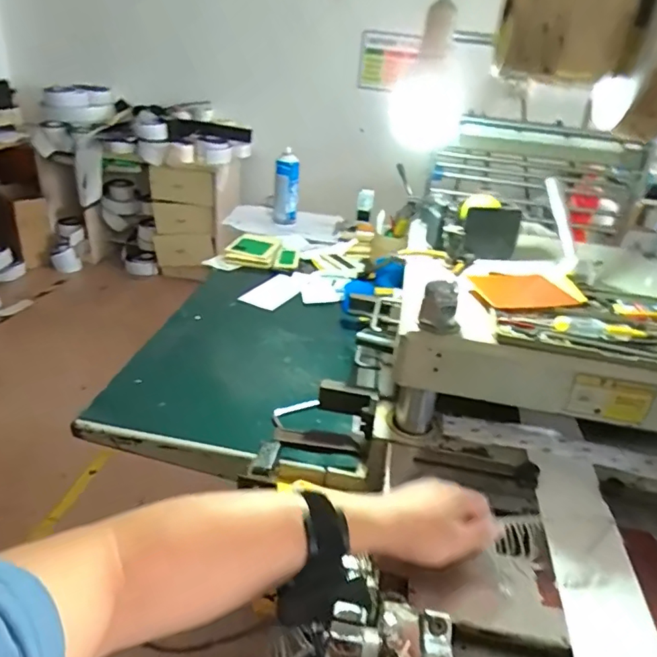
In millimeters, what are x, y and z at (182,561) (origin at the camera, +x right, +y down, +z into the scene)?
(-104, 166, 369)

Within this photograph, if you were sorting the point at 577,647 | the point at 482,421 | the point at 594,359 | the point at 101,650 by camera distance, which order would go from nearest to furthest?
the point at 101,650 < the point at 577,647 < the point at 594,359 < the point at 482,421

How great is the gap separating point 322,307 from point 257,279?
200 mm

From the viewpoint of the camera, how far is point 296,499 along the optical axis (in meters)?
0.417

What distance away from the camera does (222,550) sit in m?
0.380

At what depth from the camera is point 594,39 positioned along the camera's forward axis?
0.359 meters

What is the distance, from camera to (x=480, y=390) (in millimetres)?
590

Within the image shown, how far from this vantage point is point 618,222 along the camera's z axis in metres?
1.146

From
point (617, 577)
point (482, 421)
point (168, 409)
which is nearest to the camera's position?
point (617, 577)

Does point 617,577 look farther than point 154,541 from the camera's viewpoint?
Yes

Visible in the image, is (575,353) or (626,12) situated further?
(575,353)

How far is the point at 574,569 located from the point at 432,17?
626mm

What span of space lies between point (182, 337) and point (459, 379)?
1.780 feet

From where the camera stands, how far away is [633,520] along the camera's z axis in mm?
563

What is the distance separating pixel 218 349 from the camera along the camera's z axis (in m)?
0.920

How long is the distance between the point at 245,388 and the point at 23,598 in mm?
562

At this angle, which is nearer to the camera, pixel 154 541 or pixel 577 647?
pixel 154 541

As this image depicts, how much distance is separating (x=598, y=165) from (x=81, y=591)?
1.203 m

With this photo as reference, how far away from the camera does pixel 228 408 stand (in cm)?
78.5

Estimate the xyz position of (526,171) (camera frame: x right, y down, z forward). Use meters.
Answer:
(0.437, -0.346, 1.146)

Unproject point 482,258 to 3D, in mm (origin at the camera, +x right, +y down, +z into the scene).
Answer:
(236, -108, 792)

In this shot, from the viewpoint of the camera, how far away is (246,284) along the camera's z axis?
1.165 m

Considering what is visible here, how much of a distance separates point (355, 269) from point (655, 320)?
0.737 metres
